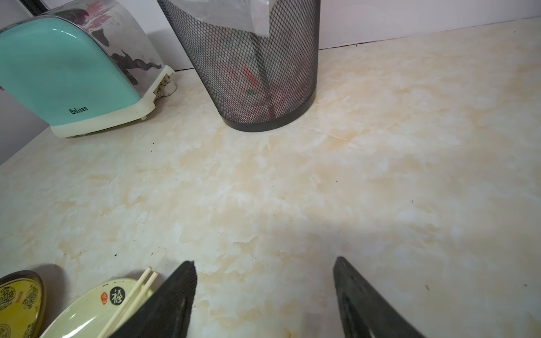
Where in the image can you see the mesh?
[251,85]

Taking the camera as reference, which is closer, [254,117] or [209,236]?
[209,236]

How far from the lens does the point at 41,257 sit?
0.26 metres

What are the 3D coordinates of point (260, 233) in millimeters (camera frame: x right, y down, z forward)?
(-4, 73, 211)

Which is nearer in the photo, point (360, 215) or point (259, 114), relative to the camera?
point (360, 215)

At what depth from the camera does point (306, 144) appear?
274 millimetres

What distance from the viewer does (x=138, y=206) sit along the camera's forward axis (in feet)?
0.91

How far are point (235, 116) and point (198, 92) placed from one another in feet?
0.66

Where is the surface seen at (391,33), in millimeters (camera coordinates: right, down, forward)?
(285, -268, 421)

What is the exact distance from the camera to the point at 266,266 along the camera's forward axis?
189 mm

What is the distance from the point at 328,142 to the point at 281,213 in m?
0.12

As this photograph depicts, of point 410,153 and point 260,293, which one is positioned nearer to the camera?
point 260,293

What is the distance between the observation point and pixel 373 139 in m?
0.25

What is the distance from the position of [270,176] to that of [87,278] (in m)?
0.25

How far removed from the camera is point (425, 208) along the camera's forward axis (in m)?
0.19

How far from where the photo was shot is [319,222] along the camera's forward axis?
0.666ft

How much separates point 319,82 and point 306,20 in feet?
0.47

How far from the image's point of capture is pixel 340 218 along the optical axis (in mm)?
201
